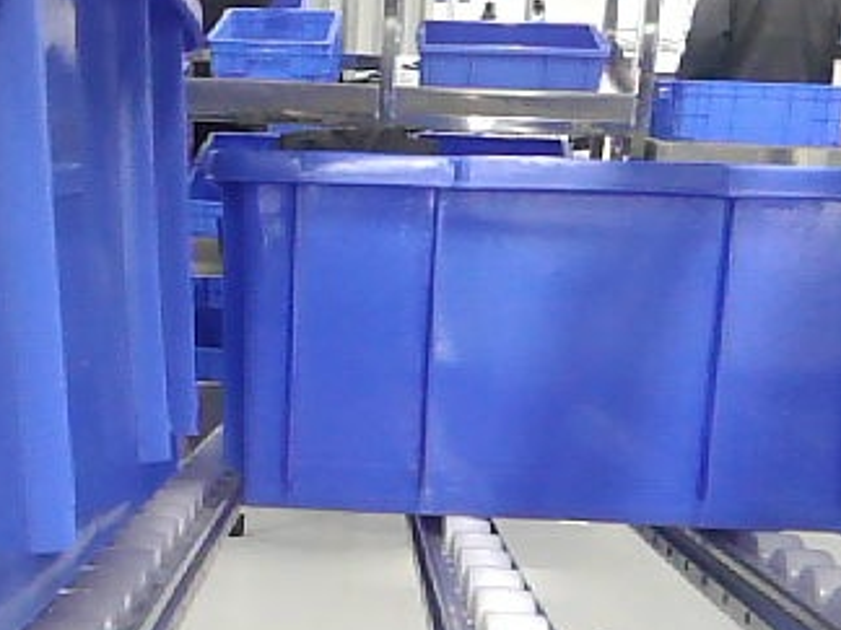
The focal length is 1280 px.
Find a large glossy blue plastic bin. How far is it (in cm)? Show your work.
Location: (447, 348)
Endpoints: (573, 516), (588, 164)
Span in the image = √((588 - 573)² + (516 - 164)²) = 352 px
Actual span ≈ 16.4 cm
Depth = focal length × actual span / span in the image = 1280 × 16.4 / 352 = 59.6 cm
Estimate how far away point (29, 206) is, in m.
0.31
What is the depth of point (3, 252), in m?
0.31
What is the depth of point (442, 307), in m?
0.60
